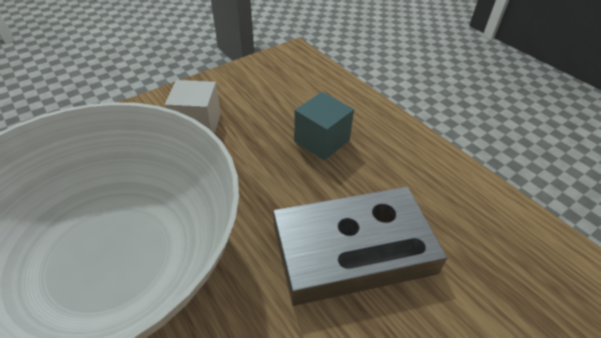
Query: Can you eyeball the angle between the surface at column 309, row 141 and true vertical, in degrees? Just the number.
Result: 0
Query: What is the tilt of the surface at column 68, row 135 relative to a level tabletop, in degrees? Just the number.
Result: 65
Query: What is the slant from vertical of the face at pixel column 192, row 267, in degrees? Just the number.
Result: 47
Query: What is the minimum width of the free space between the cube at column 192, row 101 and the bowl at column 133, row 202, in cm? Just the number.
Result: 4
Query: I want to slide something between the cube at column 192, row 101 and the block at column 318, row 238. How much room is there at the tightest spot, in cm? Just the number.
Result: 11
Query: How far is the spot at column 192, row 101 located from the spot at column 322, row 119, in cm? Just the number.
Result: 11
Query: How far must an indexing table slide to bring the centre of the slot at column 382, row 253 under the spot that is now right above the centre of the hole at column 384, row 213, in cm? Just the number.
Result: 3
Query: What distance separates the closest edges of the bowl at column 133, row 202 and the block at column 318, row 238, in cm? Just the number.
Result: 4
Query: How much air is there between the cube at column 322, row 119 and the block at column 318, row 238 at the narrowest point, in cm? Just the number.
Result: 6
